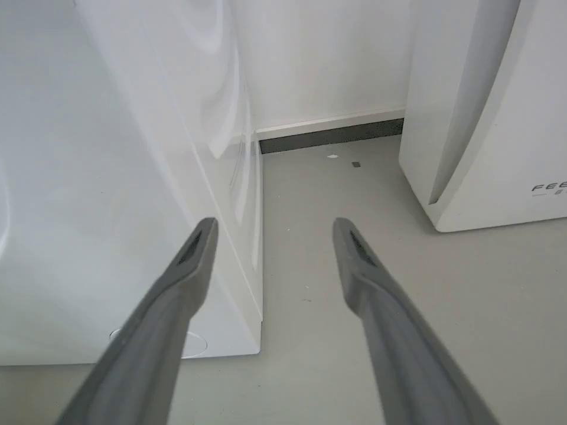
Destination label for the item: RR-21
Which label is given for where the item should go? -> RR-21
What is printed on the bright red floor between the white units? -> The floor isn't red; it is plain grey, with no printing visible.
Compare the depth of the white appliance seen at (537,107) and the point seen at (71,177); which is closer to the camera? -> The point seen at (71,177) is the nearer one.
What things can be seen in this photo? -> two gripper fingers, glossy white units, a floor, a wall, small bits of debris
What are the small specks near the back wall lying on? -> the floor
